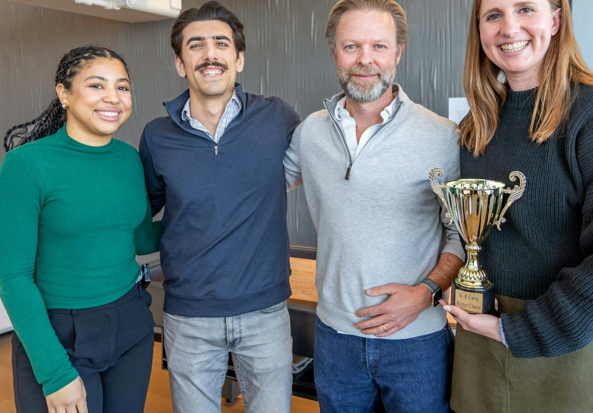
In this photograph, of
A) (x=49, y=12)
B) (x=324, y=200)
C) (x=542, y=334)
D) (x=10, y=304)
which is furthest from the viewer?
(x=49, y=12)

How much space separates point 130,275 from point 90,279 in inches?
5.4

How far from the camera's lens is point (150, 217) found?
1.70 metres

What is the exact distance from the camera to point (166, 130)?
1663mm

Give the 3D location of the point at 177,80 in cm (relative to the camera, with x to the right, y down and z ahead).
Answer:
(-78, -83, 363)

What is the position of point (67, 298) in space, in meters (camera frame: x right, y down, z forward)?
(-0.57, 0.23, 1.37)

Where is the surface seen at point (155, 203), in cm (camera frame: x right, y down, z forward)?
(-45, -1, 175)

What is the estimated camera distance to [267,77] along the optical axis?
3.28m

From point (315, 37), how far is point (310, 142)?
1.65 m

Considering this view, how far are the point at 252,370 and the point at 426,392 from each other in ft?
1.71

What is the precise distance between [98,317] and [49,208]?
30cm

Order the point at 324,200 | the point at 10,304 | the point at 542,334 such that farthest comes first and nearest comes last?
1. the point at 324,200
2. the point at 10,304
3. the point at 542,334

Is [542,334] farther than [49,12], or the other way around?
[49,12]

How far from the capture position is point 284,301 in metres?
1.69

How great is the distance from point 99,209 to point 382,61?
2.74 ft

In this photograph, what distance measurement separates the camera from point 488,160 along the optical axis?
4.13 ft

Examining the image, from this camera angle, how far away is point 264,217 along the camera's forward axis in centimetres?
163

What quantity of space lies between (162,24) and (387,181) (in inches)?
108

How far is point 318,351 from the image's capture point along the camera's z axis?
1.57 meters

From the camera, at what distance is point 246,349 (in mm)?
1635

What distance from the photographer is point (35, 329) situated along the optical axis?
129cm

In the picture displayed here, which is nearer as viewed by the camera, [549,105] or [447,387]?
[549,105]
